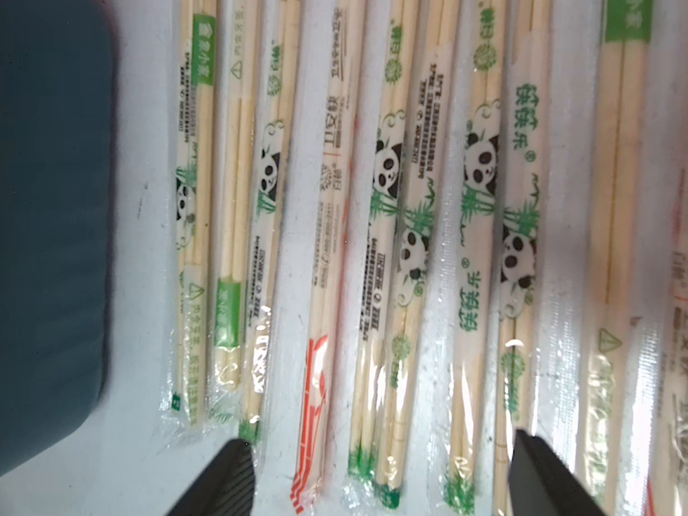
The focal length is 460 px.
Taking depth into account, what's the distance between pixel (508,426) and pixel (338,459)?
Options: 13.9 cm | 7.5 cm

7.5 cm

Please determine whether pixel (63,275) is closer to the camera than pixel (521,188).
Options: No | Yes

No

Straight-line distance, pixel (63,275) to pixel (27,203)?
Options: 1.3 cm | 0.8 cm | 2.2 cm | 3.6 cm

3.6 cm

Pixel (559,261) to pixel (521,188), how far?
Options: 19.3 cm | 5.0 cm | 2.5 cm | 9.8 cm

2.5 cm

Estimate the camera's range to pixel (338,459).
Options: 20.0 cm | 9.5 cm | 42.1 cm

20.0 cm

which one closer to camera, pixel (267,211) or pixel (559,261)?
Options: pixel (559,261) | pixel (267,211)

pixel (559,261)

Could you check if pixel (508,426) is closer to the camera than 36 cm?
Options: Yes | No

Yes

